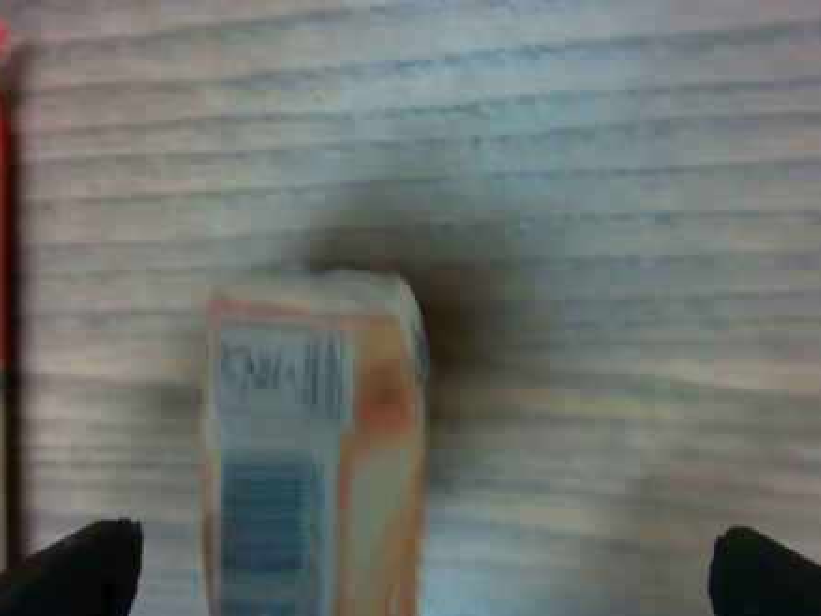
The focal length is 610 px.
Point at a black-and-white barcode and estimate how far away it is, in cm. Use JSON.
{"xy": [270, 497], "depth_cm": 7.2}
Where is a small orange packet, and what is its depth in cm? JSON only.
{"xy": [315, 373], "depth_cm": 7.1}
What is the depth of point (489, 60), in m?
0.118
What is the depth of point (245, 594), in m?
0.073
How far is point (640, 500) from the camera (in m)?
0.128
